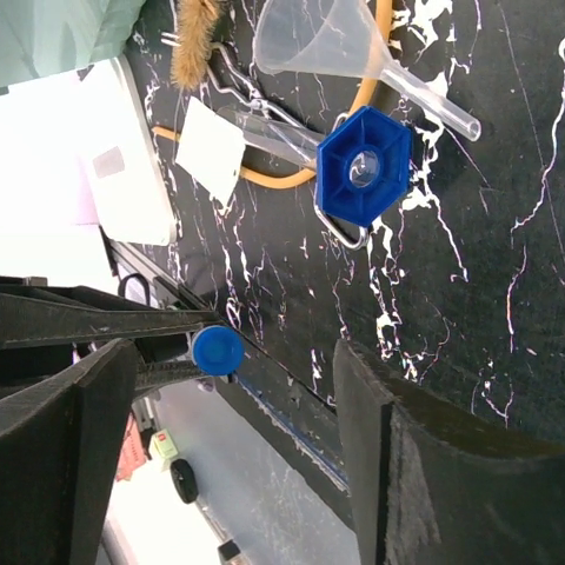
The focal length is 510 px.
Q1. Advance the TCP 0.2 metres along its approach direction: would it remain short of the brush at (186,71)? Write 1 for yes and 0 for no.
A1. 1

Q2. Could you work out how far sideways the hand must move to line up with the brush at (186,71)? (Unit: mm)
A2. 42 millimetres left

